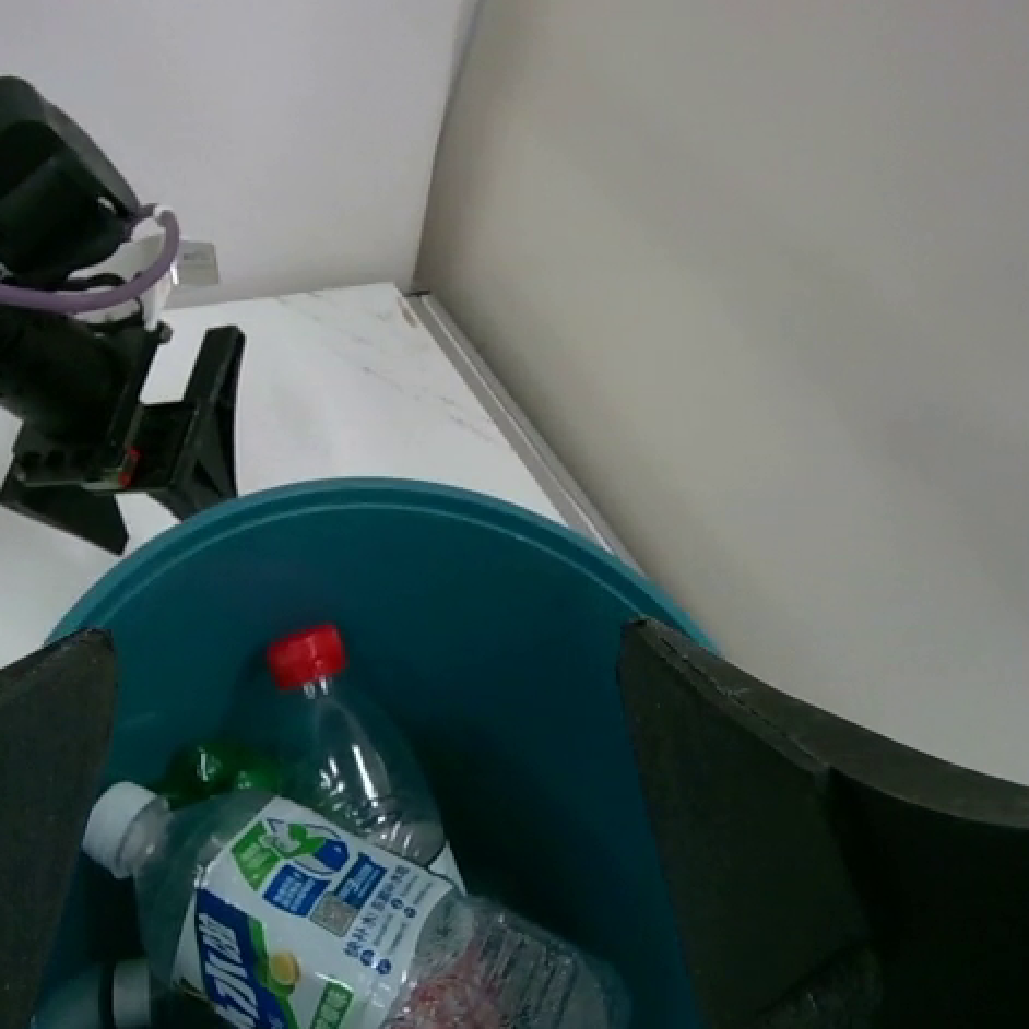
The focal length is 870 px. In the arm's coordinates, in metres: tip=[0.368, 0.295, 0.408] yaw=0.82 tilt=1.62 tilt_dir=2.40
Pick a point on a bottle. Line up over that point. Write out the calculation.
Bottle: at (317, 940)
Where the gripper would land: (259, 944)
Error right in the image ≈ 0.018 m
Error up in the image ≈ 0.000 m
Image right, in the arm's axes = (cos(yaw), sin(yaw)) = (cos(0.82), sin(0.82)) = (0.682, 0.731)
Image up, in the arm's axes = (-sin(yaw), cos(yaw)) = (-0.731, 0.682)
Move = error right × image right + error up × image up = 0.018 × (0.682, 0.731) + 0.000 × (-0.731, 0.682) = (0.012, 0.013) m
Target = tip + move = (0.368, 0.295) + (0.012, 0.013) = (0.380, 0.308) m
Length of the move = √(0.012² + 0.013²) = 0.018 m
Lined up before moving (within 0.02 m)? 0.018 < 0.02, so yes
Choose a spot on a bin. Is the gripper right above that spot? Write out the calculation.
Bin: at (477, 612)
Where the gripper would land: (259, 944)
Error right in the image ≈ 0.076 m
Error up in the image ≈ 0.131 m
Image right, in the arm's axes = (cos(yaw), sin(yaw)) = (cos(0.82), sin(0.82)) = (0.682, 0.731)
Image up, in the arm's axes = (-sin(yaw), cos(yaw)) = (-0.731, 0.682)
Move = error right × image right + error up × image up = 0.076 × (0.682, 0.731) + 0.131 × (-0.731, 0.682) = (-0.044, 0.145) m
Target = tip + move = (0.368, 0.295) + (-0.044, 0.145) = (0.324, 0.440) m
Length of the move = √((-0.044)² + 0.145²) = 0.152 m
Lined up (within 0.02 m)? 0.152 ≥ 0.02, so no
